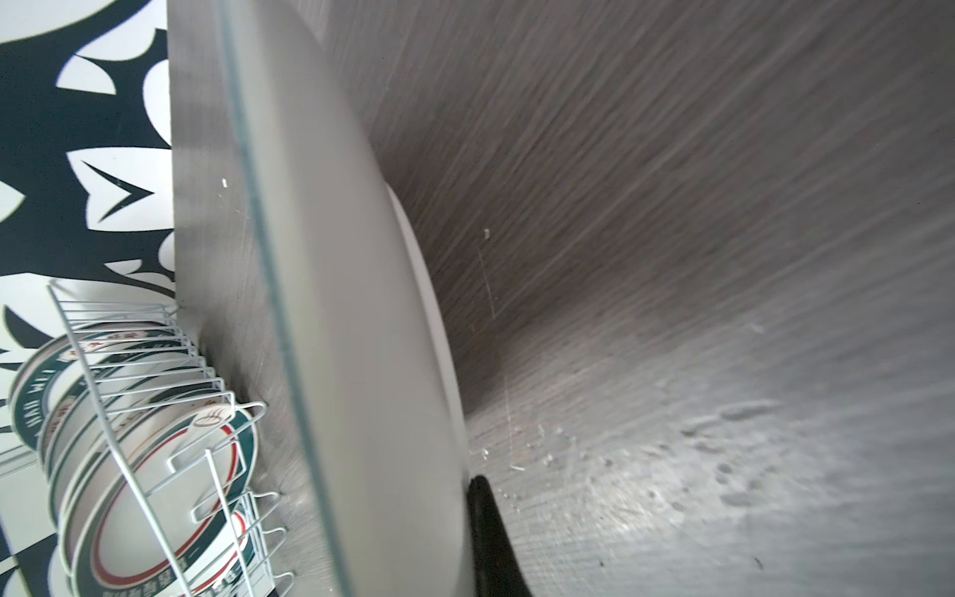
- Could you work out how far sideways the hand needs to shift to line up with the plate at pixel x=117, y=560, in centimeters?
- The off-center distance of the plate at pixel x=117, y=560 from the gripper centerline is 30.8 cm left.
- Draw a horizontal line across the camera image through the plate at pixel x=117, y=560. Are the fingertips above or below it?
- In the camera image, the fingertips are above the plate at pixel x=117, y=560.
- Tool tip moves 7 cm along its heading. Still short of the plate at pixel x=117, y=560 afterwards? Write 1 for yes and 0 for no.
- 1
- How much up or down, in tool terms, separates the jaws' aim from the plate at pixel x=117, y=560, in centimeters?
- To bring the jaws onto the plate at pixel x=117, y=560 vertically in the wrist view, the gripper should travel 23.9 cm down.
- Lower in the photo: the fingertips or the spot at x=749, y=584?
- The spot at x=749, y=584 is lower in the photo.
